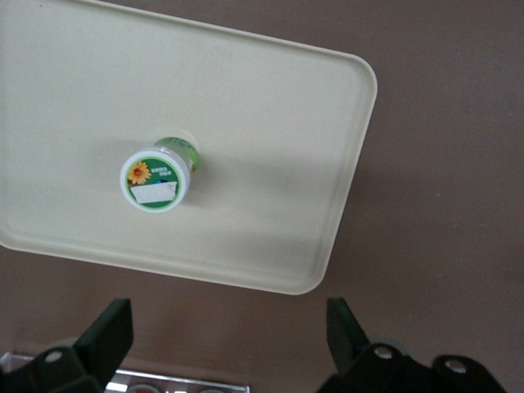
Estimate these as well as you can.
Measured sideways from the fingers, the position of the tray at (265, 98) is 2.2 centimetres to the right.
The tray has a depth from the camera of 33.4 centimetres.
